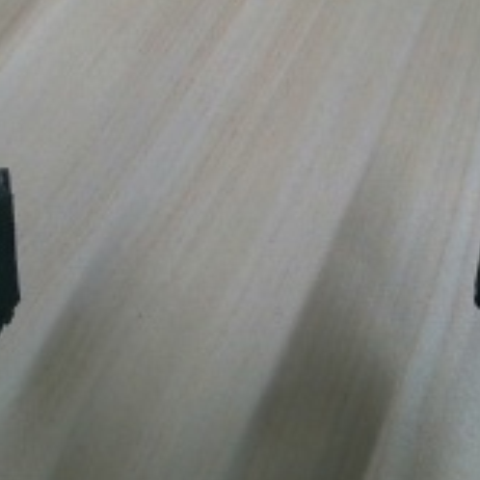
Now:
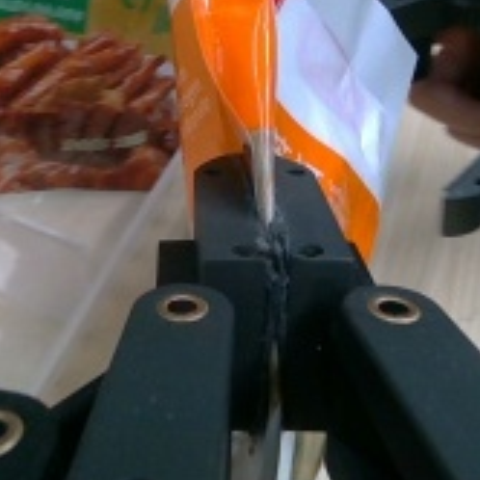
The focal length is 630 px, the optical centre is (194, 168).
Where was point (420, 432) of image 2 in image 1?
on the gripper
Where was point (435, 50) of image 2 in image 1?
out of view
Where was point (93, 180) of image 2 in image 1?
out of view
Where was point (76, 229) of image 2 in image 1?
out of view
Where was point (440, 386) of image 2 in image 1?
on the gripper
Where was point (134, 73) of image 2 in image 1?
out of view
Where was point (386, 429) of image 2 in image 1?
on the gripper
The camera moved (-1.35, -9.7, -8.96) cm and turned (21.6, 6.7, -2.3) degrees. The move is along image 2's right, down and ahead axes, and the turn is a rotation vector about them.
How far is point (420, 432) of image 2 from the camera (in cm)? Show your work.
Same point in image 1: it moves with the camera, so can't triangulate
Depth ≈ 5.4 cm
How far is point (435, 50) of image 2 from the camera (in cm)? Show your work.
Same point in image 1: out of view, so can't triangulate
Depth ≈ 28.4 cm
